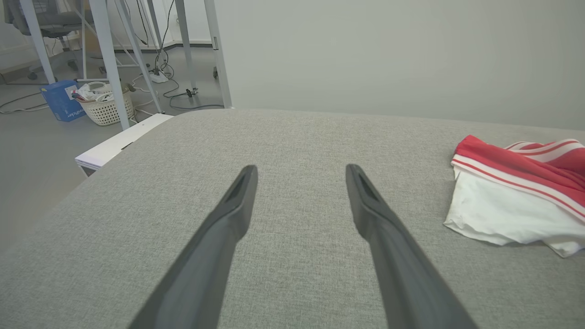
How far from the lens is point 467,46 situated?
1.679 feet

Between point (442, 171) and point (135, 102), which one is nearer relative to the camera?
point (442, 171)

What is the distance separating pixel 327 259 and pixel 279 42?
56.8 cm

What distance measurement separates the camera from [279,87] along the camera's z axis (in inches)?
26.32

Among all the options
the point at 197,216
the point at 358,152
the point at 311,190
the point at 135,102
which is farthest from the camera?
the point at 135,102

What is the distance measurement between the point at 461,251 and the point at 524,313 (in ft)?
0.185

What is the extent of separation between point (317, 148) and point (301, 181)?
0.073m

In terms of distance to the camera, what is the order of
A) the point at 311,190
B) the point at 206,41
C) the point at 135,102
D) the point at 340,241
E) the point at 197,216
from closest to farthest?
the point at 340,241, the point at 197,216, the point at 311,190, the point at 135,102, the point at 206,41

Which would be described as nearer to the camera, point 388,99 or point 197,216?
point 197,216

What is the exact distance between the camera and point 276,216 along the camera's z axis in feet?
0.741

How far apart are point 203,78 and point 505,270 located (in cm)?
197.2

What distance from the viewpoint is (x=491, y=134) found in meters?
0.360

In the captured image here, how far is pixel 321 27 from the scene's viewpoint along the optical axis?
0.552 meters

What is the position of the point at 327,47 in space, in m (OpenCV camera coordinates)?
(0.095, -0.286, 0.578)

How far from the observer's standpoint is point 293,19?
0.555 m

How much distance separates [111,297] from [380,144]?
1.117 ft

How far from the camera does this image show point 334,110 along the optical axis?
677mm

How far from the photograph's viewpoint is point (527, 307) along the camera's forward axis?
155mm

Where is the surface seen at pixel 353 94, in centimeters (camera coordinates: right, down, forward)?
(17.6, -18.1, 63.8)

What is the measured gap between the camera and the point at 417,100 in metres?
0.612

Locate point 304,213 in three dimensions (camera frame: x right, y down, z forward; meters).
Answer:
(0.013, 0.057, 0.228)

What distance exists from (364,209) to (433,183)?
0.225 meters
